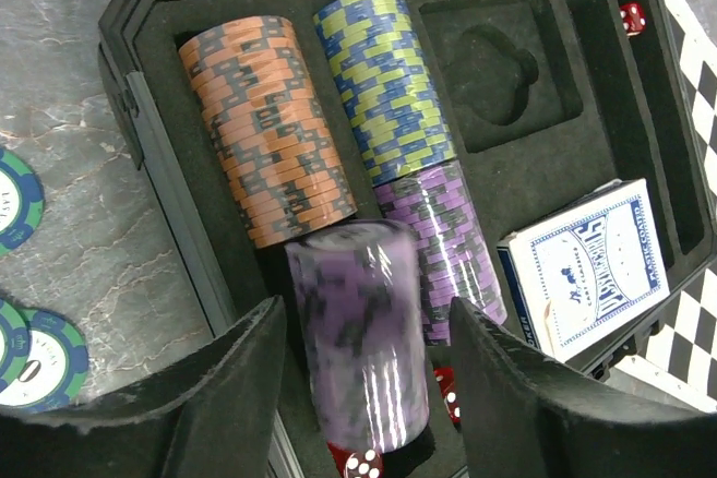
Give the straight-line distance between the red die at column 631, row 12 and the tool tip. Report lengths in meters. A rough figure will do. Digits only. 0.28
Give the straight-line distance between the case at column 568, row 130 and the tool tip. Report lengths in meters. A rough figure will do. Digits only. 0.16
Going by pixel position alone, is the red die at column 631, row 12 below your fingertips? no
